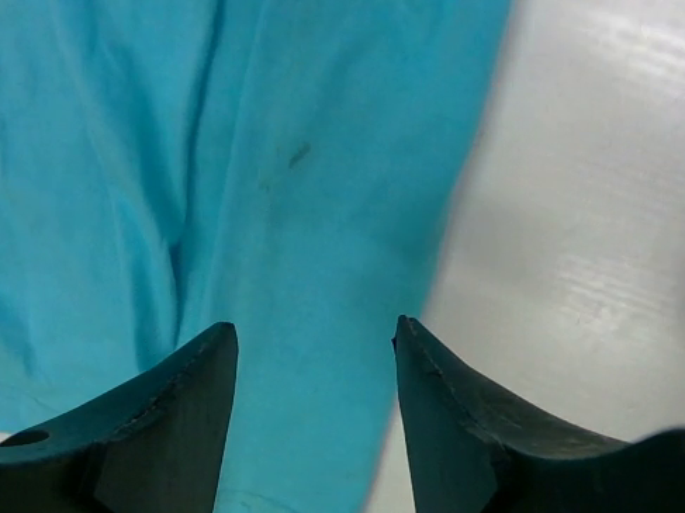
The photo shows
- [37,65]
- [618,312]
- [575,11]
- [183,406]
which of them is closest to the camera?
[183,406]

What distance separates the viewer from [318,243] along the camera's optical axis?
207 mm

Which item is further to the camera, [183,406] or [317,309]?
[317,309]

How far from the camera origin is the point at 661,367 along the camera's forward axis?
18.9 centimetres

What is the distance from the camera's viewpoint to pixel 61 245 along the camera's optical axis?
244 millimetres

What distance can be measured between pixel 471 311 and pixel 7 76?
0.203m

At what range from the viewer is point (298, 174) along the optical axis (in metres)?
0.200

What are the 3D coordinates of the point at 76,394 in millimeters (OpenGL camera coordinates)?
(-133, -69, -275)

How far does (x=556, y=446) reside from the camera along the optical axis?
0.067 meters

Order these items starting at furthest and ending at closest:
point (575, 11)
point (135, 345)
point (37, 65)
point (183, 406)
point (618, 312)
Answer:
point (135, 345), point (37, 65), point (618, 312), point (575, 11), point (183, 406)

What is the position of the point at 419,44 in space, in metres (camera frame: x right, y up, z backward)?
(0.024, 0.066, -0.174)

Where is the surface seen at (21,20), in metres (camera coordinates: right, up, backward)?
(-0.121, 0.089, -0.206)

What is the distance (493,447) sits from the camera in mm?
65

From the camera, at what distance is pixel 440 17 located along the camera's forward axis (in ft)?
0.553

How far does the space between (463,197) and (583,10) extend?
65 millimetres

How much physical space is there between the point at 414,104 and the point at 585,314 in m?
0.092

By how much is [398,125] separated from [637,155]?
7.4 centimetres

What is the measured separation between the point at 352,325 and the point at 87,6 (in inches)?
5.98

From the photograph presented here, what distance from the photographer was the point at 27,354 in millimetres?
275

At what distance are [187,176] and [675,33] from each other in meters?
0.167

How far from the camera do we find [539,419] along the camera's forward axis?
0.265ft

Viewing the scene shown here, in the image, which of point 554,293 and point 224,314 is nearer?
point 554,293

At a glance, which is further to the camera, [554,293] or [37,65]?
[37,65]
